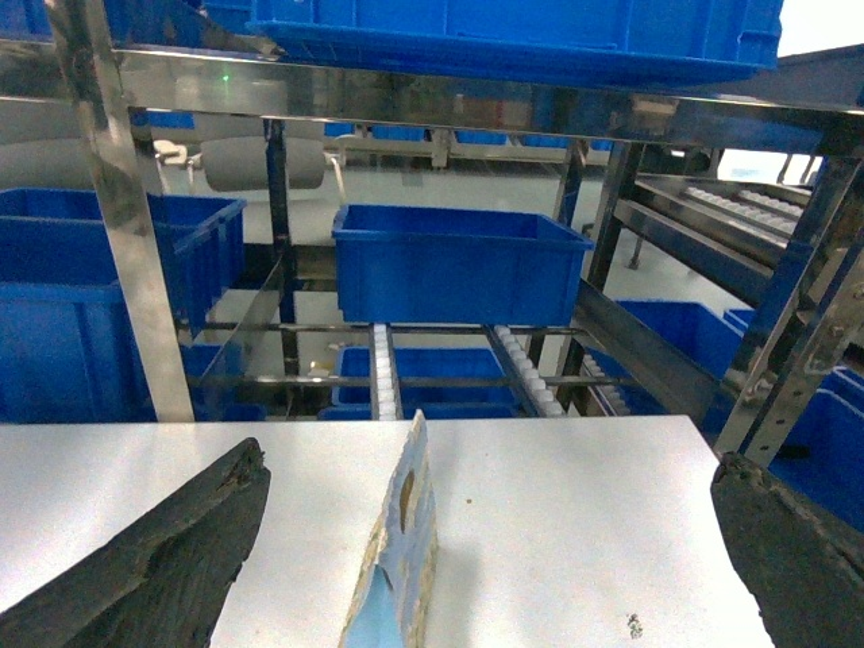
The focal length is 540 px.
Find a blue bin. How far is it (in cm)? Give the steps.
Pixel: (515, 284)
Edges: (338, 263), (581, 267)
Apparent span = sqrt((581 - 338)^2 + (267 - 263)^2) = 243 px
Physical span: about 45.1 cm
Depth = focal length * physical span / apparent span = 540 * 45.1 / 243 = 100.2 cm
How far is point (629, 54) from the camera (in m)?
0.402
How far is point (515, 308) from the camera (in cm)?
104.6
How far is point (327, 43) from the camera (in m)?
0.401
